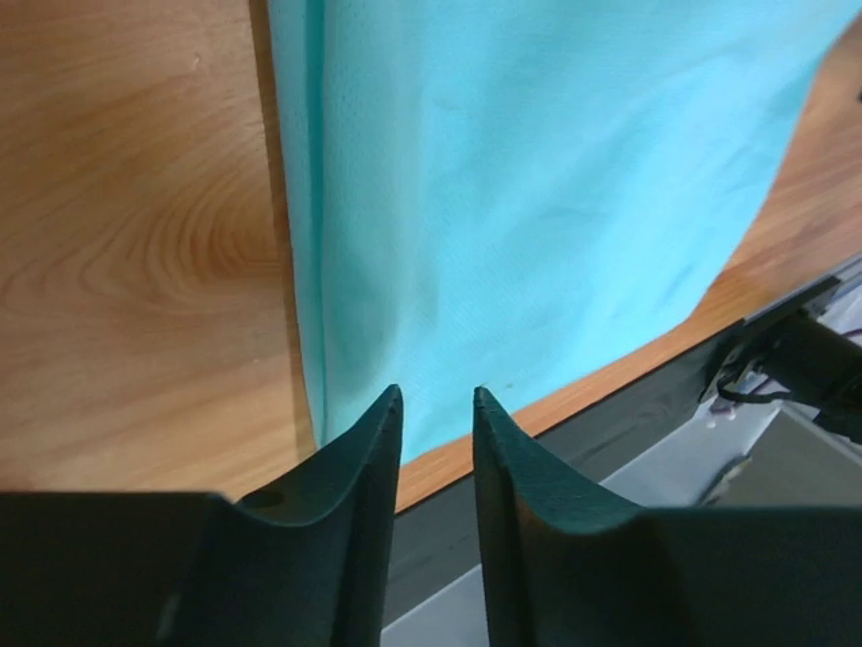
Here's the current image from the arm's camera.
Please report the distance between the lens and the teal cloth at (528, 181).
158 mm

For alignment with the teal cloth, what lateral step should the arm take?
right 28 mm

